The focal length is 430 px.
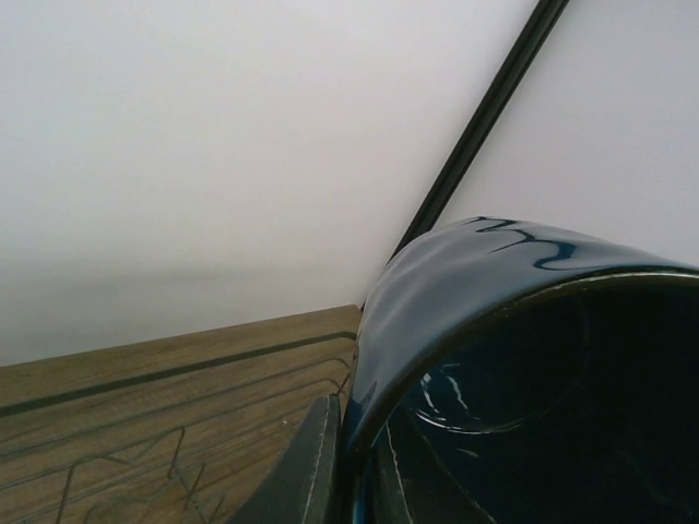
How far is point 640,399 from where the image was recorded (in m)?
0.127

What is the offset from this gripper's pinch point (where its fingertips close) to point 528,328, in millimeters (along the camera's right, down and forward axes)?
(59, -13, 50)

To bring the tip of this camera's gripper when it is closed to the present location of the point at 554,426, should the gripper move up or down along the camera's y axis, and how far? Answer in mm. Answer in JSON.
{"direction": "down", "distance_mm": 21}

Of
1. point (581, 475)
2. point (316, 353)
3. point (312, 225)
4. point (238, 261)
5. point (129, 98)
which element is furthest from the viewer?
point (316, 353)

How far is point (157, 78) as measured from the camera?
342mm

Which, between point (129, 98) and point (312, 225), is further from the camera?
point (312, 225)

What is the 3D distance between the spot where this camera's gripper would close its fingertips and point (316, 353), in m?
0.554

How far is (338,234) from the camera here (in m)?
0.643

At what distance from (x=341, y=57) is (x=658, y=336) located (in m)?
0.422

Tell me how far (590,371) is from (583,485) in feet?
0.118

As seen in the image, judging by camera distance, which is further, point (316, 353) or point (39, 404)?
point (316, 353)

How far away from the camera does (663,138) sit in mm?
556

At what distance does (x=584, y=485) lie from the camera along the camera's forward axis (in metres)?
0.135

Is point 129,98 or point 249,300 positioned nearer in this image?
point 129,98

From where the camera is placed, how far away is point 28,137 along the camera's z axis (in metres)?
0.309

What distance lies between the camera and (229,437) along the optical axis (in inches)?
17.76

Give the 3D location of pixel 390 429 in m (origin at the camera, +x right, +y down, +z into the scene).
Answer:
(0.006, 0.028, 0.073)

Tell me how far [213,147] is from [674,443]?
0.407m

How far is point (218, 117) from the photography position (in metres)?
0.399

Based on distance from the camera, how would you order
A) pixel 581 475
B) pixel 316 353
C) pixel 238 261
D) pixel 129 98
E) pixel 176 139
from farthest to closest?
pixel 316 353
pixel 238 261
pixel 176 139
pixel 129 98
pixel 581 475

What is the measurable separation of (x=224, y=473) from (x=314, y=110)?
0.385m

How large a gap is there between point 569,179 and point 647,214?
11.3cm

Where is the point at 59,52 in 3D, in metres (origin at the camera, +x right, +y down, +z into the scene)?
(-0.202, -0.146, 0.291)

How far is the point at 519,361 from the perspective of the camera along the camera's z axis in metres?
0.148

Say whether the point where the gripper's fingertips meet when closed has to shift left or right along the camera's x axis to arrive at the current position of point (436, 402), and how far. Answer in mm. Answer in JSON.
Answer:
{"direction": "right", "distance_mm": 29}

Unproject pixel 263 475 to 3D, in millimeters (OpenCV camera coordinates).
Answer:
(-91, 212, 430)

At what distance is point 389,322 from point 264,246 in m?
0.474
